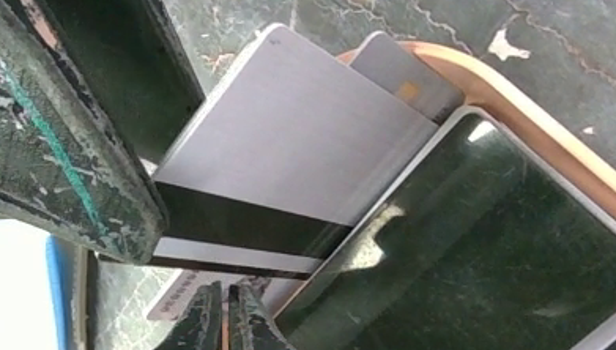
Q1. Looking at this photo, is pixel <185, 196> or pixel <415, 306> farther from where the picture was taken?
A1. Pixel <415, 306>

Q2. Looking at this photo, is pixel <476, 223> or pixel <386, 22> farther from where the picture was taken?
A2. Pixel <386, 22>

Q3. Looking at this photo, is pixel <446, 160> or pixel <204, 213> farther from where the picture was taken?
A3. Pixel <446, 160>

